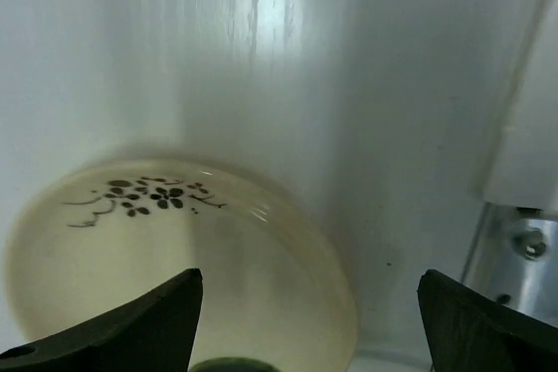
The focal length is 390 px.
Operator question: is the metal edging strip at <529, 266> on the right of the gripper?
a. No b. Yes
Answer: b.
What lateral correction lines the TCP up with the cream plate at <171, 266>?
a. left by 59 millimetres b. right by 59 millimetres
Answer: a.
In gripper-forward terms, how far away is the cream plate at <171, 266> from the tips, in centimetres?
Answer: 1.3 centimetres.
